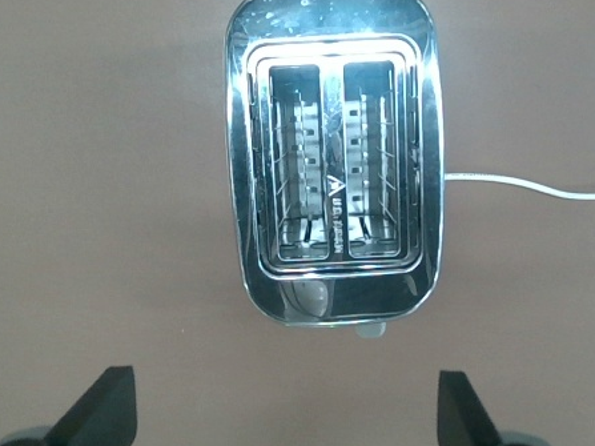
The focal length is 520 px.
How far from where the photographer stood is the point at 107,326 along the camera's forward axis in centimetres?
59.3

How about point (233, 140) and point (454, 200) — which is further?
point (454, 200)

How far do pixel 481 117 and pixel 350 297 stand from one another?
0.270 meters

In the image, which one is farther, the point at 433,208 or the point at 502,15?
the point at 502,15

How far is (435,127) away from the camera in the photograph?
0.358 meters

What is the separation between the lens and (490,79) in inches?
20.57

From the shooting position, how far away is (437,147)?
36.1 cm

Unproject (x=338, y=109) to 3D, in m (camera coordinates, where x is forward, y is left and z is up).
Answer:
(0.360, -0.029, 0.080)

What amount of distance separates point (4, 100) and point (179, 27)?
201 mm

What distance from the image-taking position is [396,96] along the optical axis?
1.190ft

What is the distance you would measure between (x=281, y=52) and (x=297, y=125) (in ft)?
0.184

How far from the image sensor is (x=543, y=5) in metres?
0.505

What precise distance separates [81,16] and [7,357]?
0.387 m

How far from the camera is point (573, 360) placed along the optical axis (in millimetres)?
578

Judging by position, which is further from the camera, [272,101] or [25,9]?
[25,9]

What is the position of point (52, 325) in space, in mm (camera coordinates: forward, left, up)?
(595, 273, -114)

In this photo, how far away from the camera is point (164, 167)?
556 millimetres

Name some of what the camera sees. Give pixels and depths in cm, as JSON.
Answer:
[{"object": "toaster", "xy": [333, 188], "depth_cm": 36.9}]
